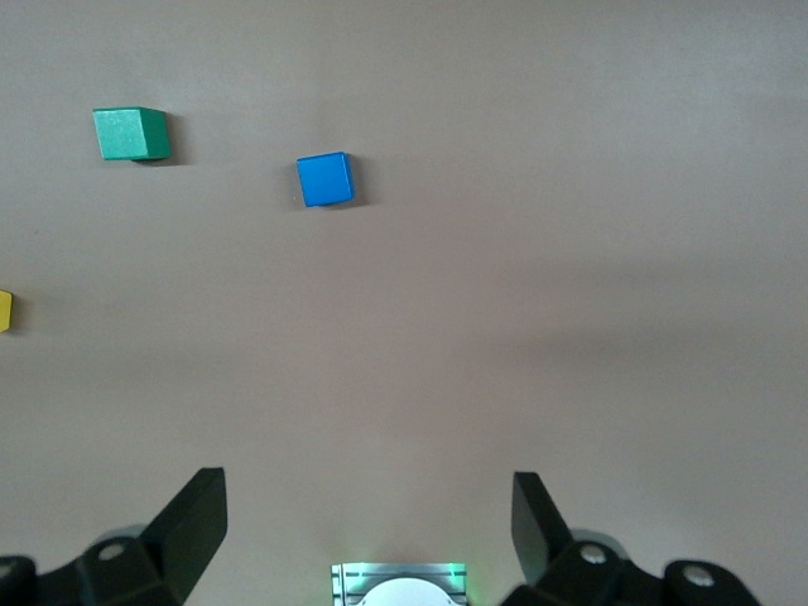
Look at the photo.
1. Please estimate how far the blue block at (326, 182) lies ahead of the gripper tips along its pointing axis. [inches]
~14.3 inches.
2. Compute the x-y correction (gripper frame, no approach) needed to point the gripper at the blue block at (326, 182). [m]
Left: 0.070 metres / up: 0.146 metres.
